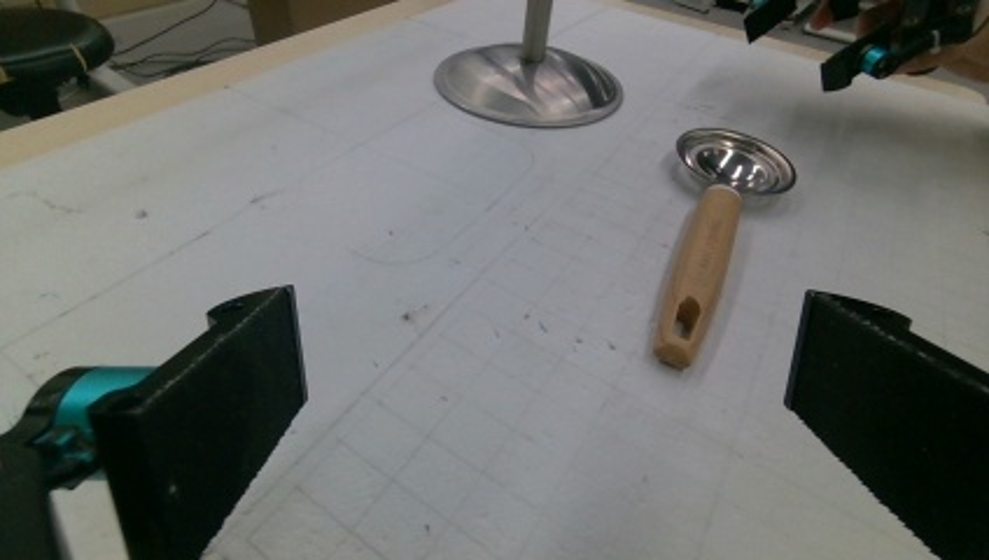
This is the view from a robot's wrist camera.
Regarding the picture, is the wooden-handled steel egg separator down or up from the pale wooden handle? -> up
Does the pale wooden handle measure under 10mm across? Answer yes or no. -> No.
